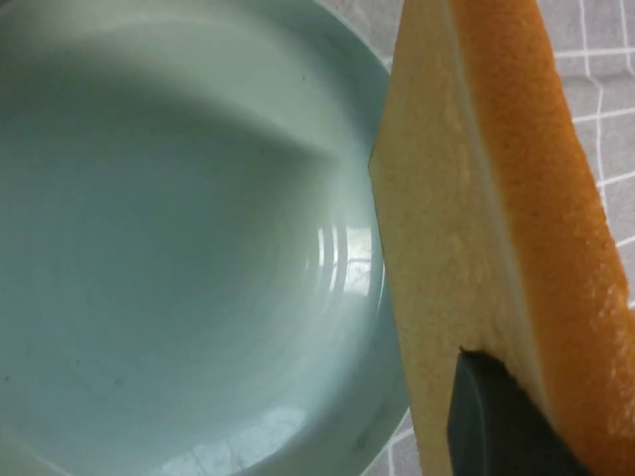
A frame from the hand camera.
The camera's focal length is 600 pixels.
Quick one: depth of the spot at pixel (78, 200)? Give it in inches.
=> 6.5 inches
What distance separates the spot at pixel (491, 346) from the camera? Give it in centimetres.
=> 10.7 centimetres
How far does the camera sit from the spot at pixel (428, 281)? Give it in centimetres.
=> 14.9 centimetres
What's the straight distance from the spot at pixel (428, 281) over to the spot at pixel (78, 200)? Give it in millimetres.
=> 98 millimetres
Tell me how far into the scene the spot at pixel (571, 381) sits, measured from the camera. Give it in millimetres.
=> 85 millimetres
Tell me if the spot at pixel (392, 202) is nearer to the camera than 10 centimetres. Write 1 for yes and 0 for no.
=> 0
